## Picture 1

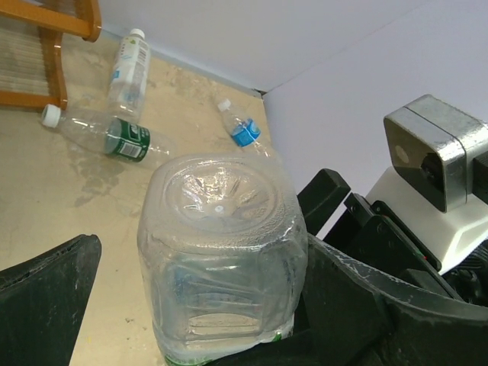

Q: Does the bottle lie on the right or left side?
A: left
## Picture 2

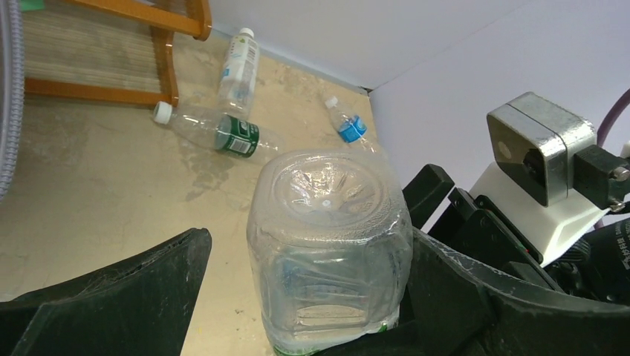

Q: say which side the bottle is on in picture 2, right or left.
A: left
